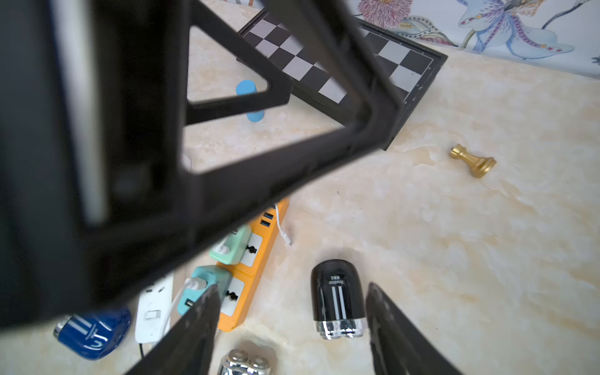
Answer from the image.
Operator: Find which of the black shaver at 336,298 and pixel 533,207 lies farther from the camera.
Robot: Pixel 533,207.
Operator: What's the z-distance of pixel 510,133 from the camera, in centimeters? Round it.
Robot: About 30 centimeters.
Operator: Estimate, in the real 3D scene, the distance from pixel 417,222 to the black shaver at 336,298. [centimeters] Round it.
Robot: About 14 centimeters.
Operator: Compare the depth of pixel 524,324 and pixel 265,28; which is closer to the camera?
Robot: Pixel 524,324.
Operator: Guess how far pixel 407,209 is from the lens. [centimeters] Round it.
Robot: About 28 centimeters.
Operator: depth of pixel 531,194
[centimeters] Round it.
Robot: About 27 centimeters.
Operator: Measure how far pixel 524,324 and pixel 265,28 are from each other. [centimeters] Round it.
Robot: About 52 centimeters.
